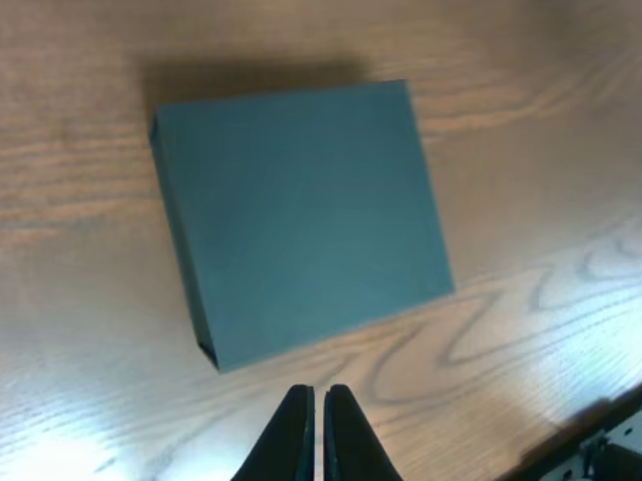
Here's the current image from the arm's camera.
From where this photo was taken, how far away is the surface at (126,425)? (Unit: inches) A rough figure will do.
about 14 inches
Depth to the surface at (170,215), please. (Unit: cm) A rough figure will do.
about 36 centimeters
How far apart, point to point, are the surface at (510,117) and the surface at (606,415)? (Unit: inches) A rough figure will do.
about 16 inches
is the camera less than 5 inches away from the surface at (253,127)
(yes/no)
no
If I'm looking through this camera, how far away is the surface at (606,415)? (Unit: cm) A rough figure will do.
about 58 centimeters
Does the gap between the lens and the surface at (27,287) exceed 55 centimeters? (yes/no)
no
